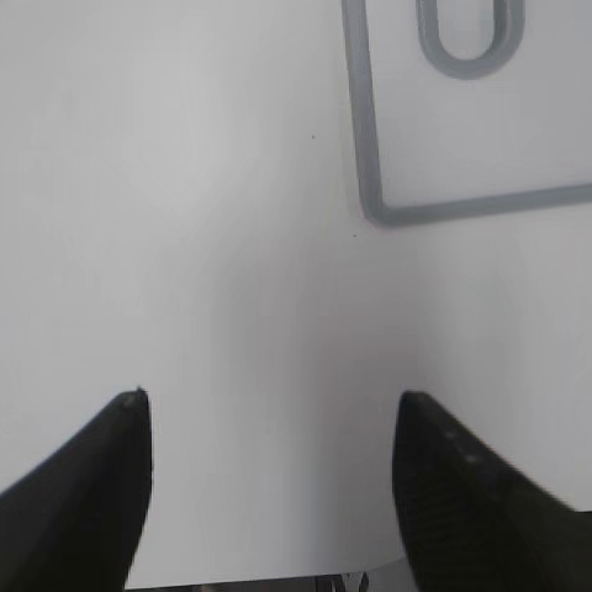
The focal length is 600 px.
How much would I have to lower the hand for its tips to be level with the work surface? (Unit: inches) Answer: 5.8 inches
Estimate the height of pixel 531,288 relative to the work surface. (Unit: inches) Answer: 0.0 inches
